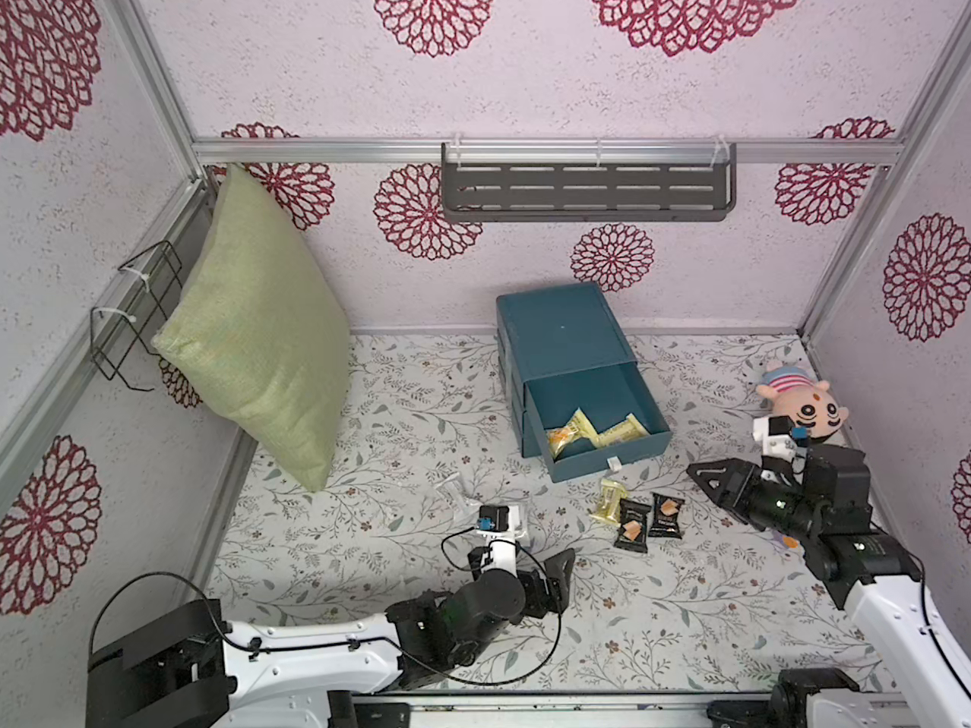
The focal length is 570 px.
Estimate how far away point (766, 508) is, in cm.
68.8
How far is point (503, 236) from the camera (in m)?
1.107
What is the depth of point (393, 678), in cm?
56.5
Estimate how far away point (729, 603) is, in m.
0.870
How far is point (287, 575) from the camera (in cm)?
90.1
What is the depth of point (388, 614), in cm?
59.8
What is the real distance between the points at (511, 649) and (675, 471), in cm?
42.5
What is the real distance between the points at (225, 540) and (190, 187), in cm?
59.6
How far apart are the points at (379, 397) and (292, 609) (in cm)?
42.3
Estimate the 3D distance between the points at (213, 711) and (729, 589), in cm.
73.3
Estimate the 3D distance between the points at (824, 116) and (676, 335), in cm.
47.9
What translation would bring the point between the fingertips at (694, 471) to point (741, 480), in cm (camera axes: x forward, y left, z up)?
-10.6, -2.4, 0.5
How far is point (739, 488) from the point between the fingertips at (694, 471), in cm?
11.0
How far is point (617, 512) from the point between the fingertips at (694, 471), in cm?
19.1
